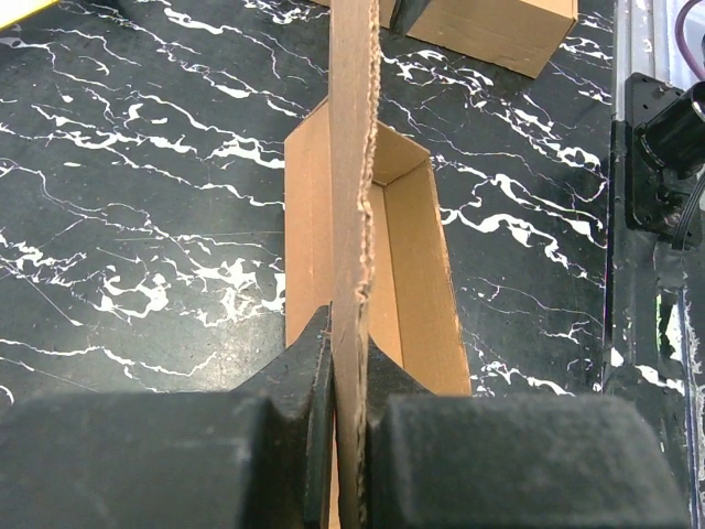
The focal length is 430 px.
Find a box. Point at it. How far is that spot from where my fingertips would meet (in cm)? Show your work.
Where the fingertips would meet: pixel (339, 322), depth ≈ 14.9 cm
Box: pixel (510, 33), depth ≈ 39.9 cm
Ahead = object depth - fingertip depth = 39.9 - 14.9 = 25.0 cm
Right of the fingertips ≈ 15.7 cm
Down from the fingertips ≈ -23.7 cm
Total distance = sqrt(ahead^2 + right^2 + down^2) = sqrt(25.0^2 + 15.7^2 + (-23.7)^2) = 37.9 cm
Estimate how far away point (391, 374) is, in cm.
9.0
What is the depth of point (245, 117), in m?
0.343
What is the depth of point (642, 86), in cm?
45.1
